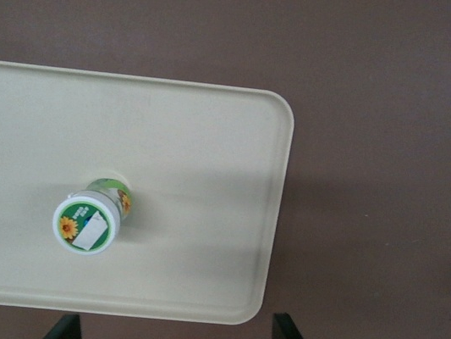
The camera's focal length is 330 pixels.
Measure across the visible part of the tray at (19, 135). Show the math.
Real size ≈ 27.1 cm
Edges: (84, 311), (110, 73)
Apparent size = √((110 − 84)² + (311 − 73)²) = 239 px
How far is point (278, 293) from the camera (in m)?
0.39
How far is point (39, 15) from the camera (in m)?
0.31
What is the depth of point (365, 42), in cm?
31.9
